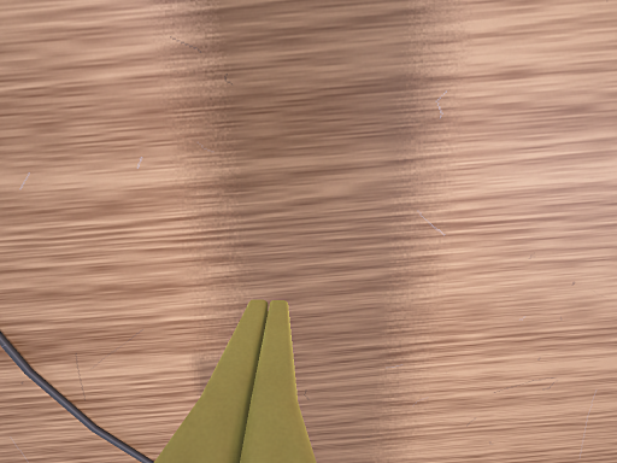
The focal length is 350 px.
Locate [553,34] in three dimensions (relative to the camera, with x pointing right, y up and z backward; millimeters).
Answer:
(90, 72, -129)

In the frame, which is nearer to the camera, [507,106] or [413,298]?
[507,106]

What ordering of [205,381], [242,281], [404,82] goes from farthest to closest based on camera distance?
[205,381] → [242,281] → [404,82]

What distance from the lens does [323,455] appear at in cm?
22.6

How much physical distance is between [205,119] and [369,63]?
66mm

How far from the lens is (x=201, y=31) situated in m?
0.125

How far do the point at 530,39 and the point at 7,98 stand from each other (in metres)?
0.195

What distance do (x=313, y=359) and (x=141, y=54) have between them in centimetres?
16.1

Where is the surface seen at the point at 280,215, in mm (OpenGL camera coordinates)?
(-12, 7, -156)

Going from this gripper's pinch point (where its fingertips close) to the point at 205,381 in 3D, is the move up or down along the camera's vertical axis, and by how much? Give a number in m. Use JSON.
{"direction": "down", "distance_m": 0.060}

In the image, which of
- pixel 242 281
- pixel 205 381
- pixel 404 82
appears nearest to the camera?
pixel 404 82

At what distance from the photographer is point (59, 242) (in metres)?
0.158

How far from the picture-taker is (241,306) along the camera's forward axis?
0.576 ft

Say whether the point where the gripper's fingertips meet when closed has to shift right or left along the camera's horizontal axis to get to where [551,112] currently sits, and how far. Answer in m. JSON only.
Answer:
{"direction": "right", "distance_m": 0.108}

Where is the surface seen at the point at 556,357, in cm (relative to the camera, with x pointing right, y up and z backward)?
(13.8, -7.0, -19.7)

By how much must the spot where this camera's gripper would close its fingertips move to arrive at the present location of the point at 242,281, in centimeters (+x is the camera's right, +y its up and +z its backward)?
(-2.0, -0.1, -6.4)

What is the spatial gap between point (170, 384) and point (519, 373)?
0.196 m

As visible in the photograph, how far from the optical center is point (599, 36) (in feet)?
0.427

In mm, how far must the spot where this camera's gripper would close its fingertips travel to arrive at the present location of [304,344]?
90

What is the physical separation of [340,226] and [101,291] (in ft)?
0.386

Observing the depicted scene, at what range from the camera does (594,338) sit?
7.55 inches

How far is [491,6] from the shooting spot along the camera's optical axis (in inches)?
4.93

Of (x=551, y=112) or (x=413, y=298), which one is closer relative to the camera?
(x=551, y=112)

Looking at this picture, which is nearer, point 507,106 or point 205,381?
point 507,106

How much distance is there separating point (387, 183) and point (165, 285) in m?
0.113

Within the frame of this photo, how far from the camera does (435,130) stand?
0.468 feet

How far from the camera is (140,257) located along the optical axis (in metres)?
0.162
